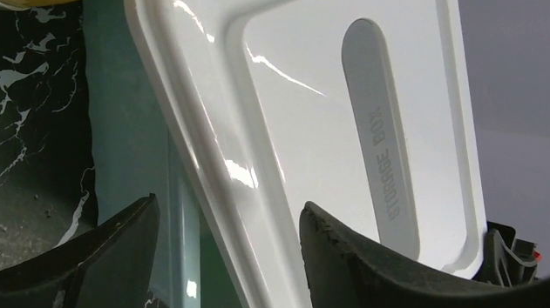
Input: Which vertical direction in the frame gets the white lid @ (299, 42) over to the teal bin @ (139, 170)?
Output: down
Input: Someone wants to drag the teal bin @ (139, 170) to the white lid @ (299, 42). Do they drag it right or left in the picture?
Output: right
